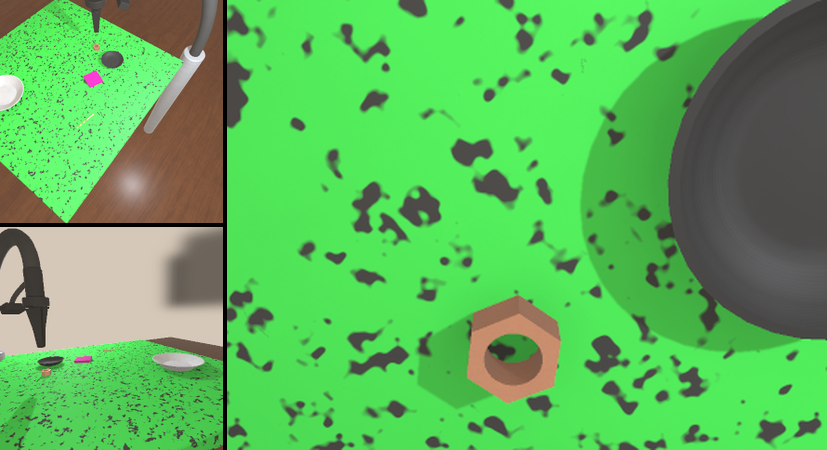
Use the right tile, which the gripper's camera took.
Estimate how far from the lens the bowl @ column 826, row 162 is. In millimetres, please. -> 193
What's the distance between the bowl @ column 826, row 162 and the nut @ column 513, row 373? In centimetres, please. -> 10.5
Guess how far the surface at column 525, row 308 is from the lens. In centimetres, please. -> 20.0
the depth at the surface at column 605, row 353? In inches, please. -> 8.4
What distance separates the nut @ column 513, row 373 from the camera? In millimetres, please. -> 207
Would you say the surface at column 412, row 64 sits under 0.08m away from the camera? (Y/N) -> N
